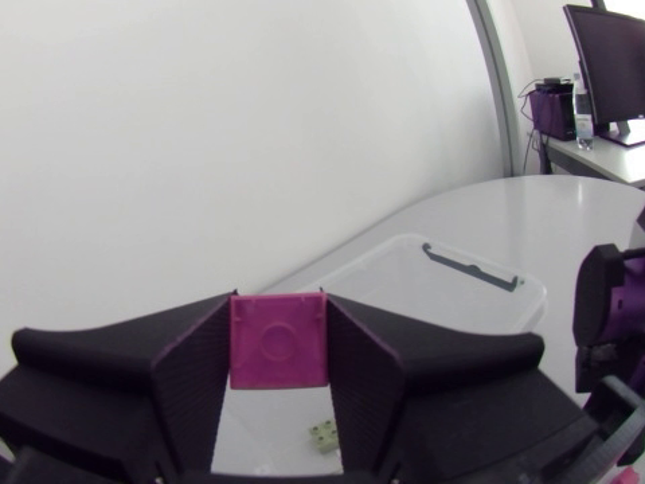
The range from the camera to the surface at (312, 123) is 64.3 centimeters.
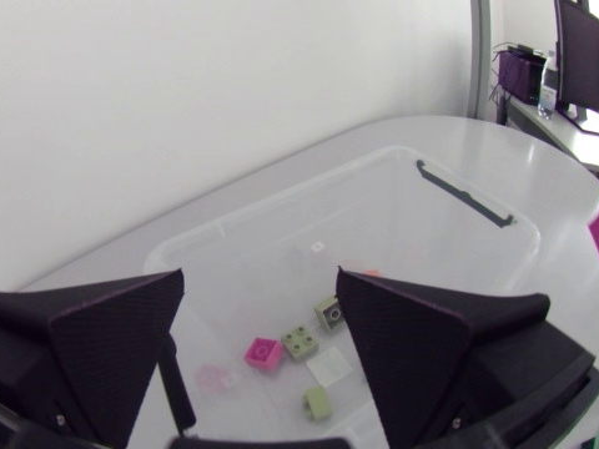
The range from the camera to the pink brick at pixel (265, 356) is 28.4 centimeters.
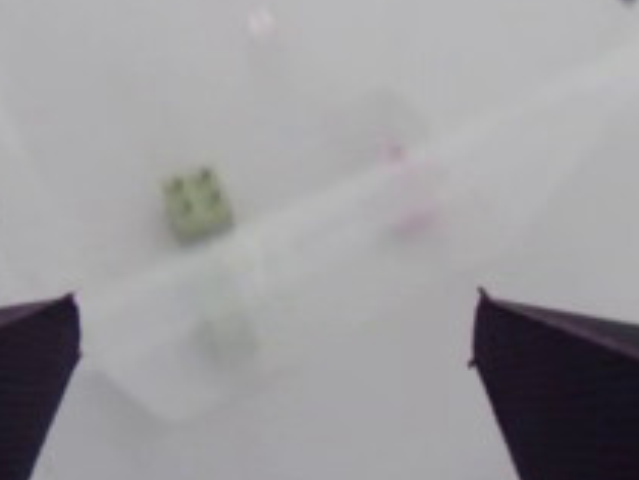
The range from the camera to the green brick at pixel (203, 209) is 36.7 centimeters.
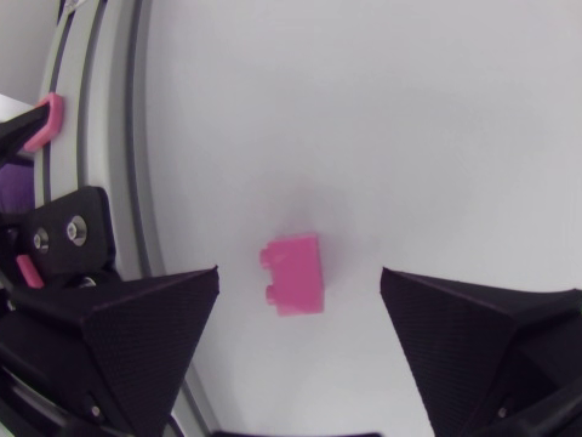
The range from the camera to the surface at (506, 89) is 12.1 centimeters.
